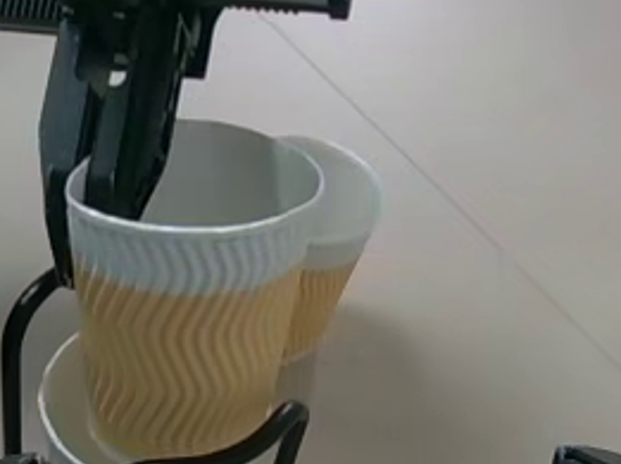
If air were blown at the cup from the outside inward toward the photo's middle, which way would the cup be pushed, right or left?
Right
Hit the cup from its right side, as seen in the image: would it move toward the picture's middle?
No
